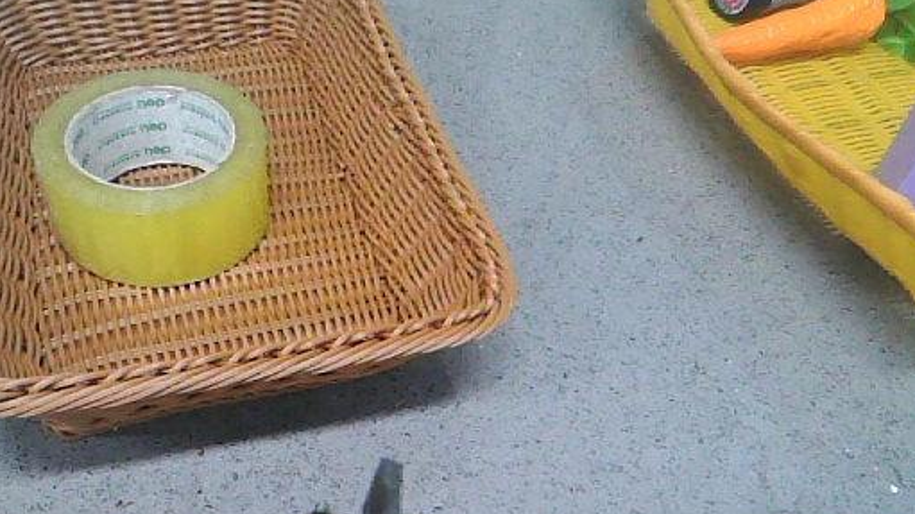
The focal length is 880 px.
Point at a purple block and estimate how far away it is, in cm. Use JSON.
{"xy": [908, 169], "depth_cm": 45.0}
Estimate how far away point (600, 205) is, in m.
0.516
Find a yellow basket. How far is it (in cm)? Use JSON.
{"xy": [824, 115], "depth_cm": 57.0}
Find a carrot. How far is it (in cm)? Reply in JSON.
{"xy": [840, 20], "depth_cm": 58.8}
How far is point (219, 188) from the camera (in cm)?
40.6
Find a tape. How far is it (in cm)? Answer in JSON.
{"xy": [124, 122], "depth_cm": 45.7}
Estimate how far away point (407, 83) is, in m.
0.464
